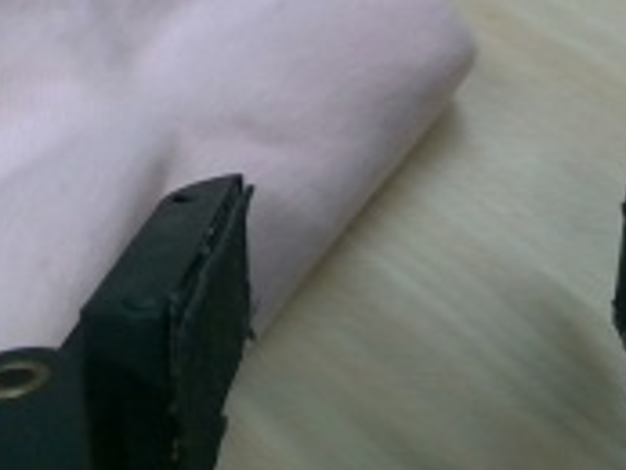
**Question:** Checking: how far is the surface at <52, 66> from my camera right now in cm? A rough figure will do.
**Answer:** 10

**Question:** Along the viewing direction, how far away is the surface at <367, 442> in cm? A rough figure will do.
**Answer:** 11

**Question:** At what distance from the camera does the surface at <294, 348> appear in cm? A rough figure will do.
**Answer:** 12

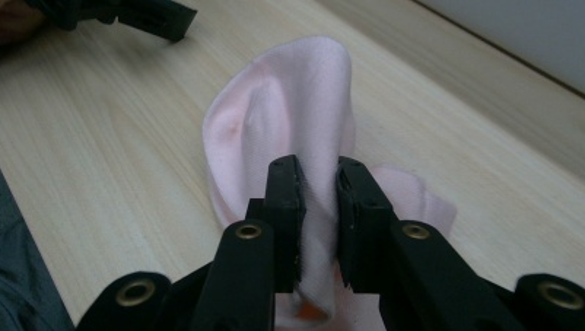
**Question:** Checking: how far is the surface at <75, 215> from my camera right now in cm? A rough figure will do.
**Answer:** 16

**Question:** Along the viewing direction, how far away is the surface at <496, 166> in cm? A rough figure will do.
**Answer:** 16

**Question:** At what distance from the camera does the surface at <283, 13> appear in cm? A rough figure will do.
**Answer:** 21

